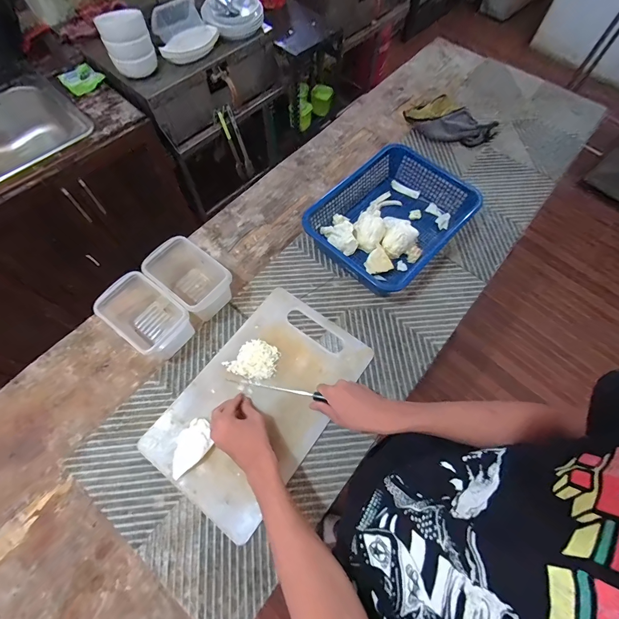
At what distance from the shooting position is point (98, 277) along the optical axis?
4.323 ft

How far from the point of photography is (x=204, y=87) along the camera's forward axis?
1165 mm

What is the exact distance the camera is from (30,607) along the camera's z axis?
1.613ft

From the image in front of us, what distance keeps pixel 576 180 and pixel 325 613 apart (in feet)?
8.279

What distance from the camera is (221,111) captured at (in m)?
1.209

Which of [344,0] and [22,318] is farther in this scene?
[344,0]

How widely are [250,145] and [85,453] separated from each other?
149.7 cm

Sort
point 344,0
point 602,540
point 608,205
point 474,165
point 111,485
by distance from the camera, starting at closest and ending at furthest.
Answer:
point 602,540 < point 111,485 < point 474,165 < point 344,0 < point 608,205

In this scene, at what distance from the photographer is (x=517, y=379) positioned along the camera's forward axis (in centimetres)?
157.3

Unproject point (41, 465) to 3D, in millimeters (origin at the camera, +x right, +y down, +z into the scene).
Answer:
(-459, 267, 559)

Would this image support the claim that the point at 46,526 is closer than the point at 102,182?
Yes

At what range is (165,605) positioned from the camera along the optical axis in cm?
49.6

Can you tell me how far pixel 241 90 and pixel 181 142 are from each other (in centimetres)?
29.9

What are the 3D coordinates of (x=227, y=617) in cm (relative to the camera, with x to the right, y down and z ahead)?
(-12.1, 45.7, 48.4)

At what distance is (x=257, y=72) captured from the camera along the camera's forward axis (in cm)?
123.0

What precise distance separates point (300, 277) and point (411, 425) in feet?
1.232

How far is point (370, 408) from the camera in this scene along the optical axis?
511 mm

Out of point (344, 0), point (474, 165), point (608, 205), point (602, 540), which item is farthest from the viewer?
point (608, 205)

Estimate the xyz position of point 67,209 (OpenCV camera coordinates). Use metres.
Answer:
(-0.789, -0.324, 1.062)

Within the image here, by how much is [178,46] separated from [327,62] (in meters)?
0.716

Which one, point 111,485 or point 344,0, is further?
point 344,0

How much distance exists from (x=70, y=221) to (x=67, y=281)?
0.270 metres

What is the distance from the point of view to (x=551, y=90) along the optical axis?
0.979 m
